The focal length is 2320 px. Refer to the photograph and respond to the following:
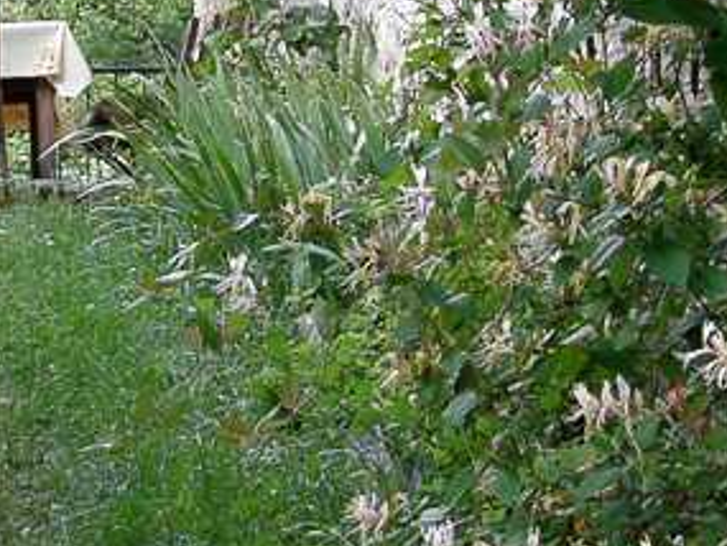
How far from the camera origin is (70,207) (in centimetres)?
783

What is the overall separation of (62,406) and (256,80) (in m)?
1.86

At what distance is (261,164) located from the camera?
16.5 ft

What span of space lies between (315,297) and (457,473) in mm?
1439

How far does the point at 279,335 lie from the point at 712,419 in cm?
230

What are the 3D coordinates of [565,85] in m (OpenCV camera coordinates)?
(0.17, -0.16, 2.00)

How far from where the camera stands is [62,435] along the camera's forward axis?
4.12 m

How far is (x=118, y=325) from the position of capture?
4.99m

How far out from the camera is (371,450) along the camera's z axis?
3500mm

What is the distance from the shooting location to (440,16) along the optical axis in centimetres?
263

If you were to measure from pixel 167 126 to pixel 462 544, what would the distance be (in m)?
4.84

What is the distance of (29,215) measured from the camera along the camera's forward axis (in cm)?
786

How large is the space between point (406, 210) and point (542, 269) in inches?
18.2

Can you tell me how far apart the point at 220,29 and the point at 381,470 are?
3.66 meters

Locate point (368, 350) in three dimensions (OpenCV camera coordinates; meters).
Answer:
(0.01, 0.11, 3.26)

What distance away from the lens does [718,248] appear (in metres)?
1.67

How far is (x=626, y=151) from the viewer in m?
1.78

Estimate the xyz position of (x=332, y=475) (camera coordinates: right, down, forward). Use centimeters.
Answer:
(-5, 30, 344)
